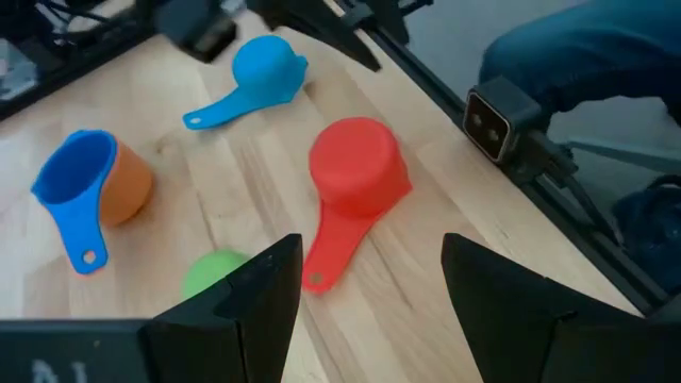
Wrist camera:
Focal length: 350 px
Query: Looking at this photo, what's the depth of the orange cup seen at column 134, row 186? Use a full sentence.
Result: Measured from the camera, the orange cup seen at column 134, row 186 is 32.5 centimetres away.
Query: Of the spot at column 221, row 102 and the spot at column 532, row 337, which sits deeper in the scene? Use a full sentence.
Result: Between the spot at column 221, row 102 and the spot at column 532, row 337, the one lying at greater depth is the spot at column 221, row 102.
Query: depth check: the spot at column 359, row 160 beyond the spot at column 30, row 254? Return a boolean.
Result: false
